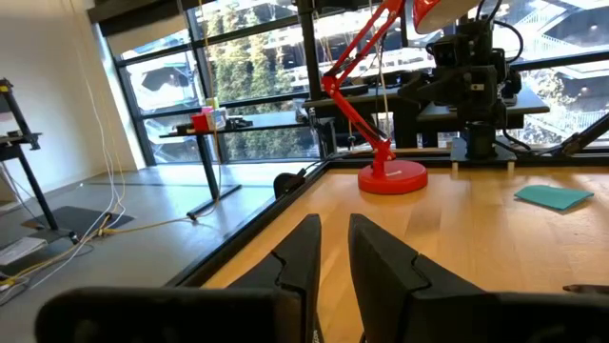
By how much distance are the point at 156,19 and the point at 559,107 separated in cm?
443.2

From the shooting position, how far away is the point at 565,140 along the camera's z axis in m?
0.61

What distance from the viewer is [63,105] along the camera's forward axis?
12.512ft

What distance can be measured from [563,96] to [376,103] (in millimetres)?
2643

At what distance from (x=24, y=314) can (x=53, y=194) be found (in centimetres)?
249.5

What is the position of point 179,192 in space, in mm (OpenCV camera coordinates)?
(-1471, 215, 3541)

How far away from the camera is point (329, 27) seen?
2926mm

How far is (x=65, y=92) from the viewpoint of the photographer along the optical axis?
3809mm

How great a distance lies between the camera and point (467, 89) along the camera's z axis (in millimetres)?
521

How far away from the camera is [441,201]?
55.3cm

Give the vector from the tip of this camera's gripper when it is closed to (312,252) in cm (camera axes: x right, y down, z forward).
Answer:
(-0.9, 0.0, -3.5)

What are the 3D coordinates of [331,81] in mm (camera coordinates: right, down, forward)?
(55, -208, 691)

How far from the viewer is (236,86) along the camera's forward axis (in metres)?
3.73

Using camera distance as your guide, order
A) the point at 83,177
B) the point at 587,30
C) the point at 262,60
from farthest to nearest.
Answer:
the point at 83,177 > the point at 262,60 > the point at 587,30

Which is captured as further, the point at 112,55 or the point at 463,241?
the point at 112,55

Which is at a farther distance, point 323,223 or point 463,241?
point 323,223

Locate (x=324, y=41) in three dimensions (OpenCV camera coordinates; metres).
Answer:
(0.162, -1.273, 2.950)

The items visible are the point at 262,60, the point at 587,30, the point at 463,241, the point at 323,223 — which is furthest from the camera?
the point at 262,60

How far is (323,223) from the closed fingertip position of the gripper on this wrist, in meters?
0.44

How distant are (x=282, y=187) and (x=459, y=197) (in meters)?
0.36

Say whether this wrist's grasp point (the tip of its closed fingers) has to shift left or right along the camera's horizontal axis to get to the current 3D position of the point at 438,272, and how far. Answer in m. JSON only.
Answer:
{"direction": "right", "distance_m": 0.018}

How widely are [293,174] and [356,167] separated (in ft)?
0.61

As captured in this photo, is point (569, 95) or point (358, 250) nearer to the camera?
point (358, 250)

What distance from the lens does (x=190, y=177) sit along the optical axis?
13.185 ft

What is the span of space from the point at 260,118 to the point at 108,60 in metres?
3.13

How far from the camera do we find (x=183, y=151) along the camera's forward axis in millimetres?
4419

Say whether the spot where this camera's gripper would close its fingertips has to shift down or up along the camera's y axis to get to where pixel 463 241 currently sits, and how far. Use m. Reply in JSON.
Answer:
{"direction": "down", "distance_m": 0.074}
